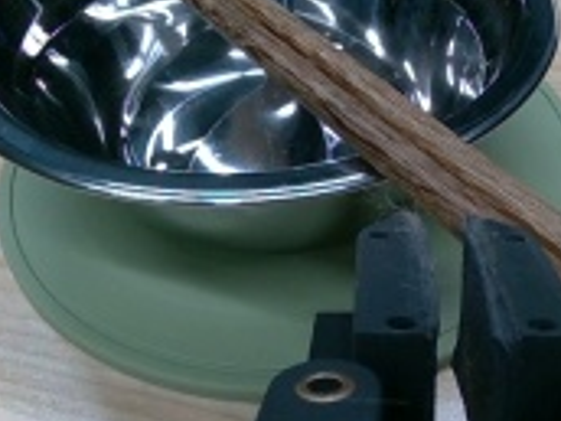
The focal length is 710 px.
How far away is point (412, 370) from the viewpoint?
76 mm

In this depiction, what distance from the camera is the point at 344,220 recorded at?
0.159 meters

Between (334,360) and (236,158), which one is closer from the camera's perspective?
(334,360)

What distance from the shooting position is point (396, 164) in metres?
0.112

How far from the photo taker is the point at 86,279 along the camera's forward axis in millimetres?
175

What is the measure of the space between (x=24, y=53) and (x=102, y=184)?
6.8cm

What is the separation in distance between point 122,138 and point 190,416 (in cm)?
8.0

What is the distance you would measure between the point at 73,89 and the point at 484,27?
10.5cm

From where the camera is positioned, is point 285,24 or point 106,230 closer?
point 285,24

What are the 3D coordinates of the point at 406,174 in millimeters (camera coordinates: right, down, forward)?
(20, -6, 111)

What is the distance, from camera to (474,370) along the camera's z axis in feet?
0.285

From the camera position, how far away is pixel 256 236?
160 mm

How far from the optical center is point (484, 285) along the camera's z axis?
3.35 inches

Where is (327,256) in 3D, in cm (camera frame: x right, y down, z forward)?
(1.2, 1.1, 17.1)

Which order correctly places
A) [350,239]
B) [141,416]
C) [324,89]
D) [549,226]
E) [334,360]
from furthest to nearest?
[350,239]
[141,416]
[324,89]
[549,226]
[334,360]

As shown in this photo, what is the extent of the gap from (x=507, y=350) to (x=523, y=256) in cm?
2.0

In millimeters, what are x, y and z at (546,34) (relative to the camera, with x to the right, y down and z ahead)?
(58, -38, 149)

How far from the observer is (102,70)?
0.200 meters

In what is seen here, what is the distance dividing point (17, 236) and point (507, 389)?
14.6 cm

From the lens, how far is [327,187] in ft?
0.368

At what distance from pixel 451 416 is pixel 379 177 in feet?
0.189

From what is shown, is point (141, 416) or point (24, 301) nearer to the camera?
point (141, 416)

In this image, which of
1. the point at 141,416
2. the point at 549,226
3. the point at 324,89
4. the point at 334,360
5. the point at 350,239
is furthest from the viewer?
the point at 350,239
